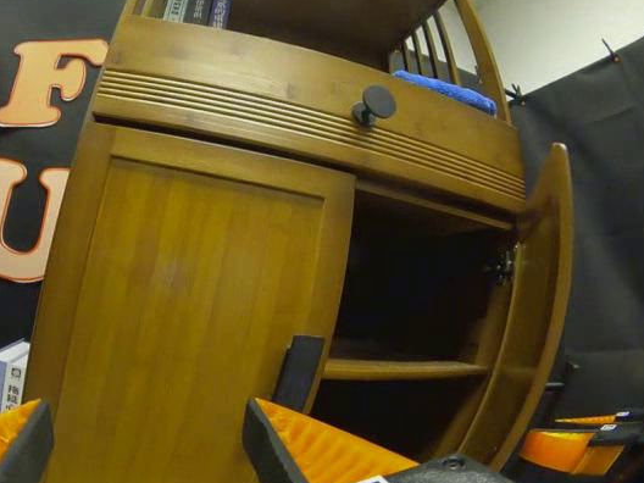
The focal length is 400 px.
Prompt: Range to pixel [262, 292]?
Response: 322 mm

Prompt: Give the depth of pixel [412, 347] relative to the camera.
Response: 636 mm

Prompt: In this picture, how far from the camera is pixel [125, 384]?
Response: 269 mm

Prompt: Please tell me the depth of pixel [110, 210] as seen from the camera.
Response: 270 mm

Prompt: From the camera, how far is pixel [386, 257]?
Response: 774 mm

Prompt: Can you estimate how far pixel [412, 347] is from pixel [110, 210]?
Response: 541 mm

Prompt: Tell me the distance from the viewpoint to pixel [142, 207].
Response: 281 mm

